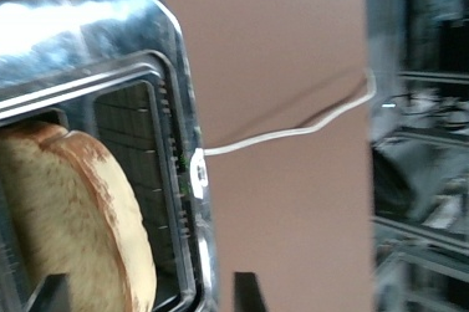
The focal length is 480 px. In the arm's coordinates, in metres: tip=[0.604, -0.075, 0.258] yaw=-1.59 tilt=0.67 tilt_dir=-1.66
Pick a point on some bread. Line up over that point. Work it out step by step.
Bread: pixel (75, 243)
Where the gripper would land: (88, 251)
Error right in the image ≈ -0.001 m
Error up in the image ≈ 0.001 m
Image right, in the arm's axes = (cos(yaw), sin(yaw)) = (cos(-1.59), sin(-1.59)) = (-0.019, -1.000)
Image up, in the arm's axes = (-sin(yaw), cos(yaw)) = (1.000, -0.019)
Move = error right × image right + error up × image up = -0.001 × (-0.019, -1.000) + 0.001 × (1.000, -0.019) = (0.001, 0.001) m
Goal = tip + move = (0.604, -0.075) + (0.001, 0.001) = (0.605, -0.074) m
Distance to move = √(0.001² + 0.001²) = 0.001 m
Lined up already (within 0.02 m)? 0.001 < 0.02, so yes
